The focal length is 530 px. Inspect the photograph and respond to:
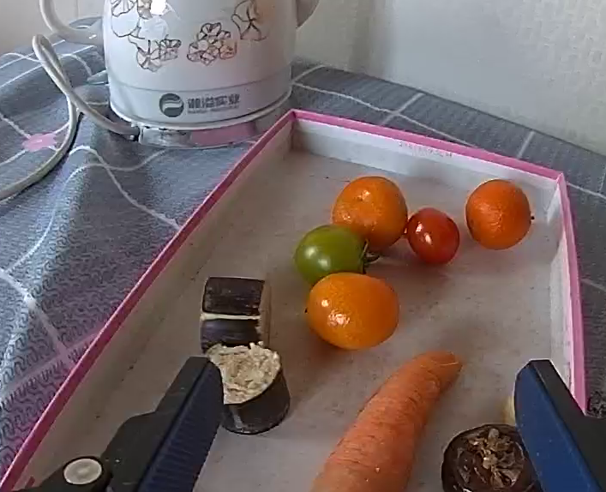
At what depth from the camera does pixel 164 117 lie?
1.169 ft

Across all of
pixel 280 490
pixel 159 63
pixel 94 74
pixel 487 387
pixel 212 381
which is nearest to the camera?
pixel 212 381

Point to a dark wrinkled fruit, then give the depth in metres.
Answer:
[491, 477], 0.164 metres

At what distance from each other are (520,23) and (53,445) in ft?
1.415

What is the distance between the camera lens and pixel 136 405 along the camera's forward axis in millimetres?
207

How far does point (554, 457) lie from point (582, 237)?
0.873 feet

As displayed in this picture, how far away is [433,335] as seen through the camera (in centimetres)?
24.3

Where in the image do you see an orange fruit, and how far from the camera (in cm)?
(352, 309), 21.6 cm

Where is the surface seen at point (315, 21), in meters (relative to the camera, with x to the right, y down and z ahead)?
(0.008, -0.222, 0.490)

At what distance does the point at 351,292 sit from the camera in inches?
8.60

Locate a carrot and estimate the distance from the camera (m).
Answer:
(383, 439), 0.171 m

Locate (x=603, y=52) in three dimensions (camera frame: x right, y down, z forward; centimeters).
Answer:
(24.0, -15.7, 35.6)

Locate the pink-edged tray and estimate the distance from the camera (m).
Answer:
(568, 314), 0.224 m

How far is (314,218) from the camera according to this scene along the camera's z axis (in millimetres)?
308

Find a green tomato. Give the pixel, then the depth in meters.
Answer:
(330, 251), 0.245 meters

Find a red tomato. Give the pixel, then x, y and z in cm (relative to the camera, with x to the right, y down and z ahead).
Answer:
[431, 235], at (6.6, -0.5, 26.6)

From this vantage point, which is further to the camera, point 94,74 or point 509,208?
point 94,74

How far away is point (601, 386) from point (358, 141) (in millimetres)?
216

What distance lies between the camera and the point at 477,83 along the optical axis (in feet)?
1.425

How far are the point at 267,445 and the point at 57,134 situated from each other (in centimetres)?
30.4

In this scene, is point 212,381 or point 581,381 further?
point 581,381

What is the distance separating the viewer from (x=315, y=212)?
311 millimetres

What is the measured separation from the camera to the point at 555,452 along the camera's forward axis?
0.268 ft
